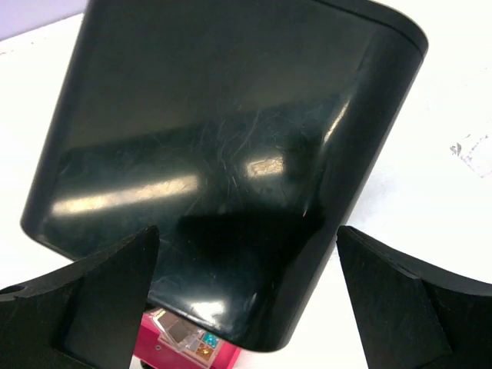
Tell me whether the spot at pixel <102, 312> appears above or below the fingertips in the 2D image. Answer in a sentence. In the 2D image, the spot at pixel <102, 312> is below the fingertips.
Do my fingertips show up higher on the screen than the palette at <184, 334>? Yes.
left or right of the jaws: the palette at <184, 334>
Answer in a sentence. I'm going with left.
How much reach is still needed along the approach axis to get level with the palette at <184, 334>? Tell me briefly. Still 18 mm.
